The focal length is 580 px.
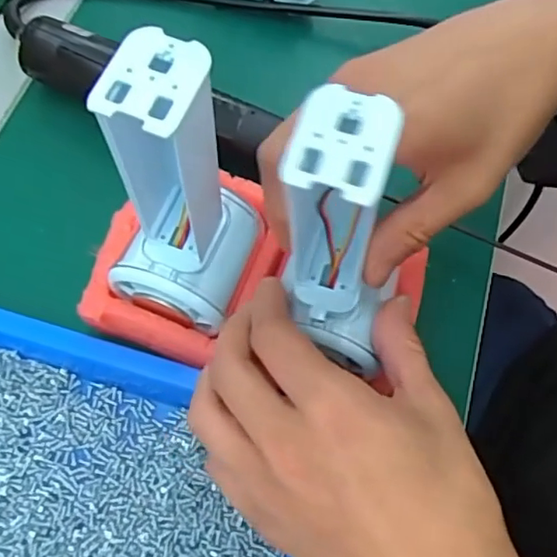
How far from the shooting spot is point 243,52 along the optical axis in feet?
1.350

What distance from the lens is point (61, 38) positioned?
32.5 centimetres

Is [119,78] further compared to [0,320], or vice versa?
[0,320]

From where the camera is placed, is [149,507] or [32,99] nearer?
[149,507]

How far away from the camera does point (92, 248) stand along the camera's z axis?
0.319 meters

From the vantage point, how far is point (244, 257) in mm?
265

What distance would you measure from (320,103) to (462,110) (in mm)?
66

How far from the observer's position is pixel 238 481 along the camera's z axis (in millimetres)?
206

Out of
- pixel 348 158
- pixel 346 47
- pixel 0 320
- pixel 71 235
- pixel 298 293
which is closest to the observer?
pixel 348 158

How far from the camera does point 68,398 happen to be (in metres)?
0.279

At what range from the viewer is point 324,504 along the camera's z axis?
0.189 meters

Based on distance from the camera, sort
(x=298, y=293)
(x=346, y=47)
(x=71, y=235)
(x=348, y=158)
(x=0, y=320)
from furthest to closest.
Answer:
(x=346, y=47) → (x=71, y=235) → (x=0, y=320) → (x=298, y=293) → (x=348, y=158)

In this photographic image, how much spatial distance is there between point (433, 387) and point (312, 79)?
0.276 metres

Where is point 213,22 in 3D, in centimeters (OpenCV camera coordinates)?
(-4.4, -17.4, 39.7)

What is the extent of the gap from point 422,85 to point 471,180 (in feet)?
0.127

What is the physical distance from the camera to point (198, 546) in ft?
0.832

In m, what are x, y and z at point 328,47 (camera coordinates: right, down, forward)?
(0.035, -0.160, 0.404)

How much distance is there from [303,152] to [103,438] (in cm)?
18.5

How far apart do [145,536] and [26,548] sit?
0.050 meters

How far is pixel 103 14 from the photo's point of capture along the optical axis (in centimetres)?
39.3

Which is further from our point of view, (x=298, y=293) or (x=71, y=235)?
(x=71, y=235)

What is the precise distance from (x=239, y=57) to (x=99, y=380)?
0.251 metres

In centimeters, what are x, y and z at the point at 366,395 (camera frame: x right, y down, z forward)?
(3.0, 3.9, 19.5)
